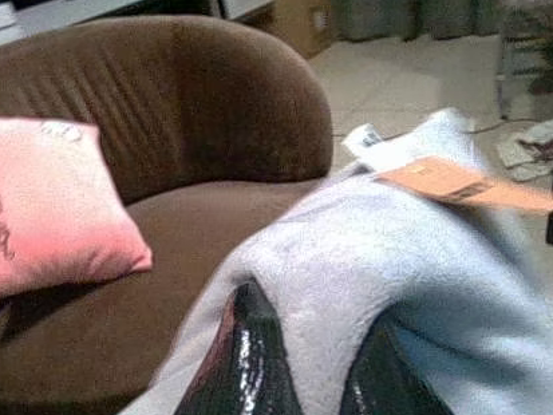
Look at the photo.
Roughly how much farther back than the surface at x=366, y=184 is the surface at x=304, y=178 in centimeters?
92.6

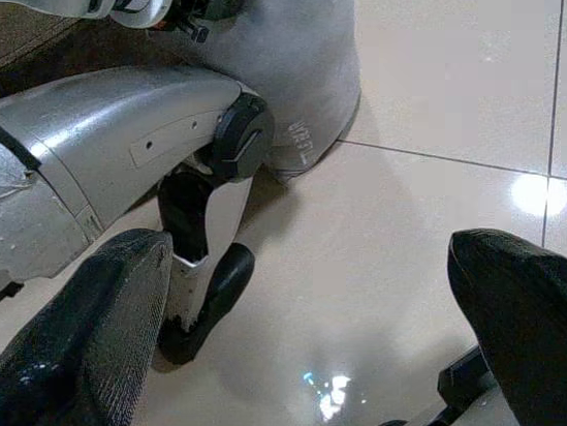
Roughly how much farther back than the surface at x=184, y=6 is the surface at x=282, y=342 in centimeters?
29.7

